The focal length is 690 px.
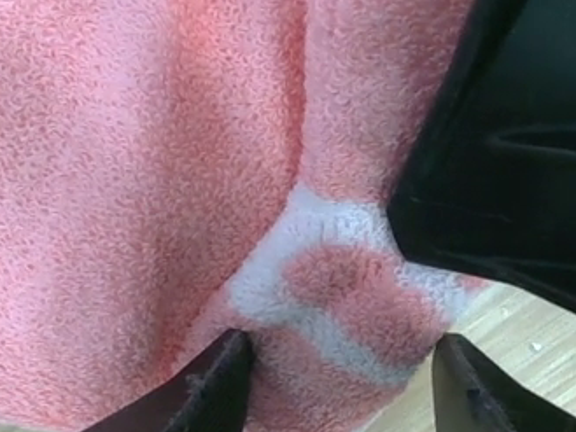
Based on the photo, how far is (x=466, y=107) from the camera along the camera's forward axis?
0.099 m

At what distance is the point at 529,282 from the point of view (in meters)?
0.102

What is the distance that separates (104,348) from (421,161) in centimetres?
8.1

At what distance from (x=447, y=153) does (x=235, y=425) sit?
0.066 m

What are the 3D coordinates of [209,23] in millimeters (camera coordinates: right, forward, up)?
(-15, 141, 38)

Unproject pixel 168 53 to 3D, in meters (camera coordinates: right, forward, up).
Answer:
(-0.023, 0.143, 0.032)

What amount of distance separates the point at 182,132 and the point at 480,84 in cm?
6.9

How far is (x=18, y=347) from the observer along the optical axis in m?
0.150

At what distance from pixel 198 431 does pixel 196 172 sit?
0.201 ft

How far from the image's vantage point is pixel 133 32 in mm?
143

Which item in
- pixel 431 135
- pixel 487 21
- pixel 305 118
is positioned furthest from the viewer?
pixel 305 118

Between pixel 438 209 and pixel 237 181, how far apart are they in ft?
0.154

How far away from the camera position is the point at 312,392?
0.141 meters

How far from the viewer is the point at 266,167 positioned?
144 millimetres

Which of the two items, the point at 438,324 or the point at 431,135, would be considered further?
the point at 438,324

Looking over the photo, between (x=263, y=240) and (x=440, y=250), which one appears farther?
(x=263, y=240)

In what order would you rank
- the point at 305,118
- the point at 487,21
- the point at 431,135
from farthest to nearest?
the point at 305,118
the point at 431,135
the point at 487,21

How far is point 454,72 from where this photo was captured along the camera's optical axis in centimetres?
9.6

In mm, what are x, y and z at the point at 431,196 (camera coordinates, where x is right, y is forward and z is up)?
(24, 115, 3)

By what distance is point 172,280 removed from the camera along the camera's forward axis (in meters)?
0.150

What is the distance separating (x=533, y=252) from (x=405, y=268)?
0.033m

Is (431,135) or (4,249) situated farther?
(4,249)

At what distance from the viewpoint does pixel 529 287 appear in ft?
0.334
